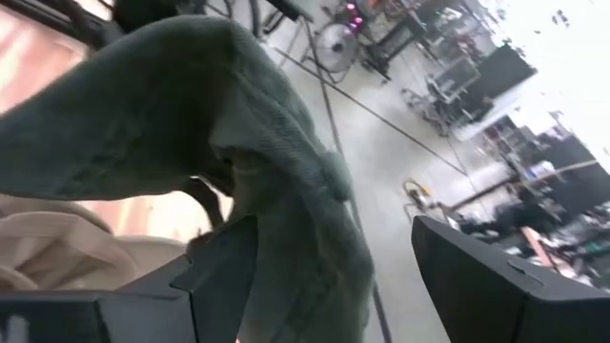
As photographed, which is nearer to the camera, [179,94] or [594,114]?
[179,94]

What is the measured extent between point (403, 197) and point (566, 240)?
4.679ft

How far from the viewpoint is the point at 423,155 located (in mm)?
4363

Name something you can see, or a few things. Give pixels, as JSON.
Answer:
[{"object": "hat", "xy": [191, 124]}]

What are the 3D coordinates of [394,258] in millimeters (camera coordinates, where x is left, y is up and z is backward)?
(-726, -703, -2542)

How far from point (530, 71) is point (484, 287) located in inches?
219.27

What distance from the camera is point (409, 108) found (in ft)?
16.828

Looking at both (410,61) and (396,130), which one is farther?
(410,61)

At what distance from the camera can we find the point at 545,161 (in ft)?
9.734

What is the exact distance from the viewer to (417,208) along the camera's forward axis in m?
3.325

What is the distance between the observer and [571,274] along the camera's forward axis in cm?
239.9

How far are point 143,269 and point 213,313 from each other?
0.426m

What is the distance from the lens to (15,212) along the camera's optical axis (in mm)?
347

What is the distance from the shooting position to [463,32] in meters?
4.510

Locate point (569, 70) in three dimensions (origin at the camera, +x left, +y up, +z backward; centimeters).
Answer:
(-339.2, 132.9, -394.4)

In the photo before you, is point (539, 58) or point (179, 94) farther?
point (539, 58)

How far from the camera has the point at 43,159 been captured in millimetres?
93

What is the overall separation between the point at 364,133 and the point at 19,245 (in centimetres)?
330.1
